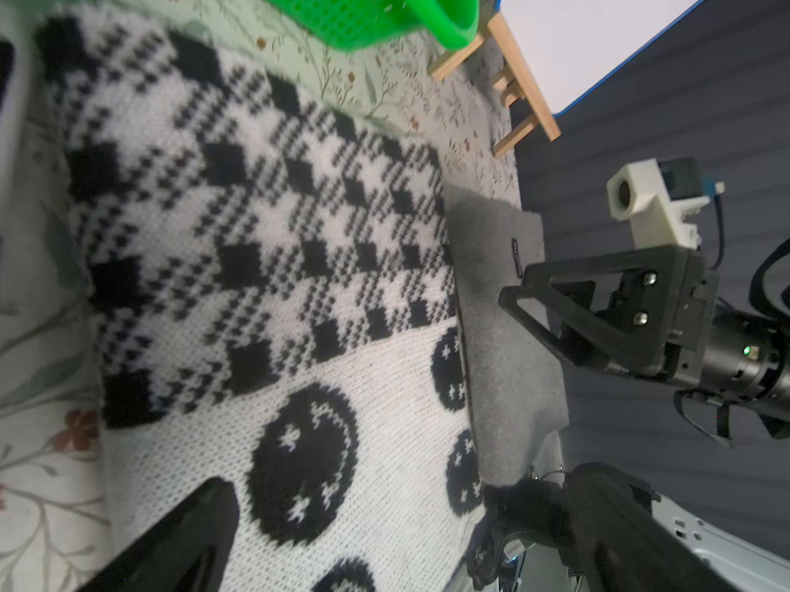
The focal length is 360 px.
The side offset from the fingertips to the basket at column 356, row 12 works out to 27 millimetres to the left.
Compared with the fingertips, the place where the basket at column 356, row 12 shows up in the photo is higher.
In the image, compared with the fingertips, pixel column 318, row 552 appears lower.
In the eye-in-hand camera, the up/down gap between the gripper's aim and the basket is 134 millimetres up.
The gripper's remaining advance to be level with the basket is 209 millimetres.
